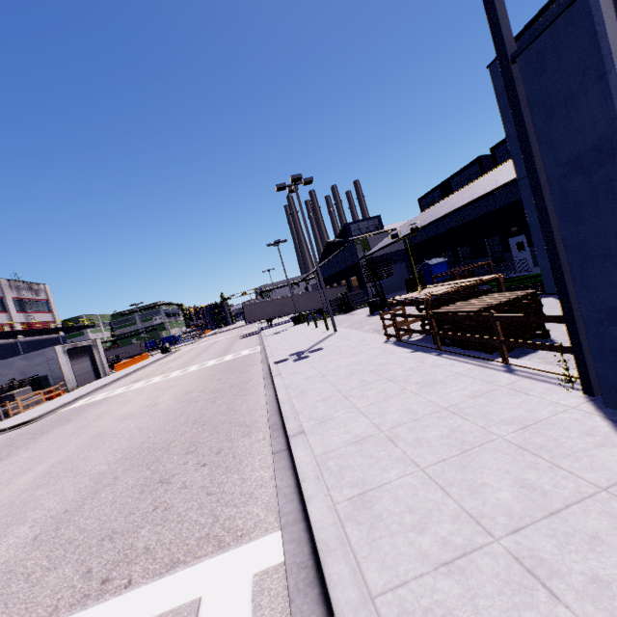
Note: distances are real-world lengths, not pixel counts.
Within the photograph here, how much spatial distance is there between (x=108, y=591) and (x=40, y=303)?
52.6 meters

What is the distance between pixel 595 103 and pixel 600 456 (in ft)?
13.1

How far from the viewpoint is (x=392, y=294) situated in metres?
36.2

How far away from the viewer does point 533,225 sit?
43.3ft

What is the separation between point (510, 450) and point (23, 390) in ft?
113

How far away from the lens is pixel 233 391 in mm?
12664

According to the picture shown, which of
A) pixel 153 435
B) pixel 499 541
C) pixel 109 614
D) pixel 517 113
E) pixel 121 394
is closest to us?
pixel 499 541

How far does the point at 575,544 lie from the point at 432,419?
2732 millimetres

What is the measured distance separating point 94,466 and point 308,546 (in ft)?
26.0

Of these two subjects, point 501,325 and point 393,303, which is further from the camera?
point 393,303

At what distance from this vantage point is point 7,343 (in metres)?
35.4

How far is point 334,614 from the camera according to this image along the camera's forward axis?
278cm

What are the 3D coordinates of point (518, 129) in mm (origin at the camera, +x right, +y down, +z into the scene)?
(3141, -2679, 4621)

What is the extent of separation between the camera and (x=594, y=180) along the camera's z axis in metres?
3.70

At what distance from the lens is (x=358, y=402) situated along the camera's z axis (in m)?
7.06

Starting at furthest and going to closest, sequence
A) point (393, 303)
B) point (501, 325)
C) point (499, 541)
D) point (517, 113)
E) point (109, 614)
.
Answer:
point (393, 303) → point (501, 325) → point (517, 113) → point (109, 614) → point (499, 541)

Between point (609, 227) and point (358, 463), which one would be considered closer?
point (609, 227)

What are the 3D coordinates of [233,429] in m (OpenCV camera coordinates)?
(-2.03, 3.28, 8.37)

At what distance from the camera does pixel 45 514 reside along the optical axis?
21.4 ft

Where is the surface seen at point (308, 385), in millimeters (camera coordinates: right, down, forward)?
(15, 2380, 9578)

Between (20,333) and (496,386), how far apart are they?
1752 inches

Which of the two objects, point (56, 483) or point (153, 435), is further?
point (153, 435)

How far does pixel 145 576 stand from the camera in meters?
3.99
